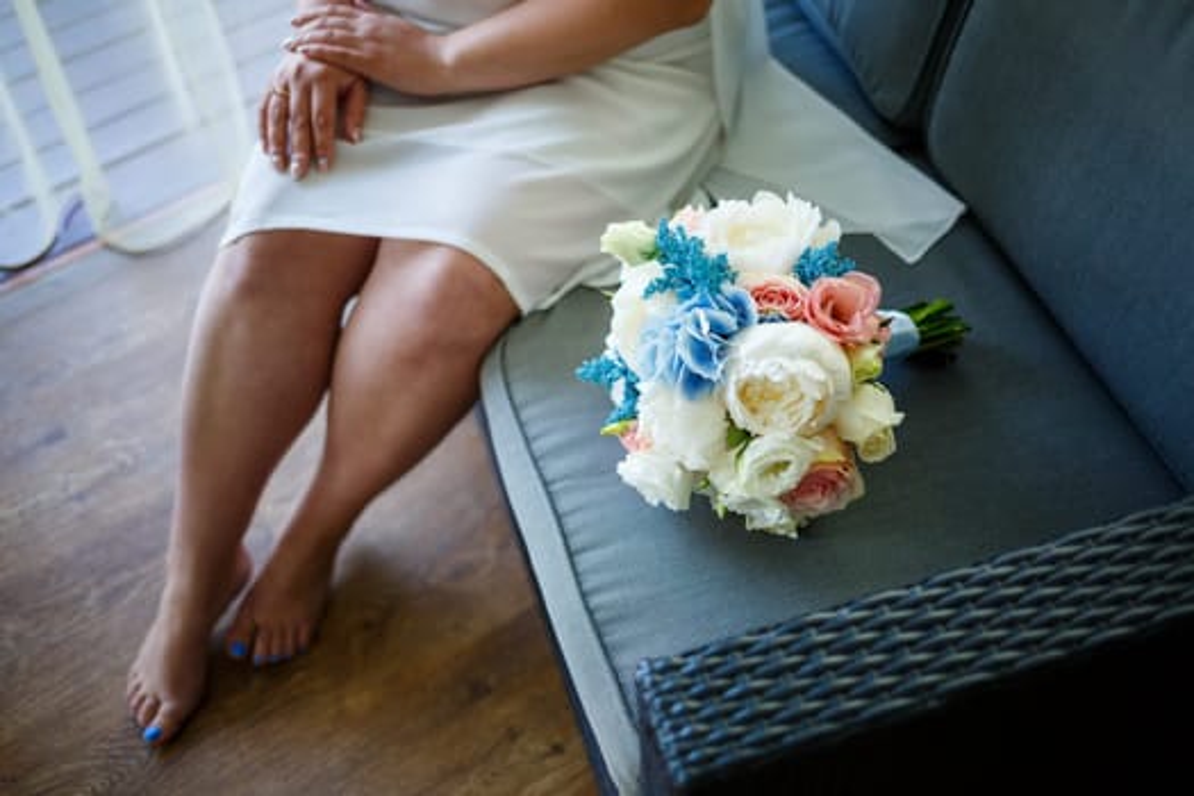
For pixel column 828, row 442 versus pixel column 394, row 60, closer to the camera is pixel column 828, row 442.
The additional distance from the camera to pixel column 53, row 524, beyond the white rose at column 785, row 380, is 2 feet.
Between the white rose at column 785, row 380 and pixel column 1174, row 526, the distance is 1 foot.
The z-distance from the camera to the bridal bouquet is 4 feet.
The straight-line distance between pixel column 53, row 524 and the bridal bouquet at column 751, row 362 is 3 feet.
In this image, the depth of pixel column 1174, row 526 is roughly 4 feet.
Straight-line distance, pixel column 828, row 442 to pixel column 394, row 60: 2 feet.
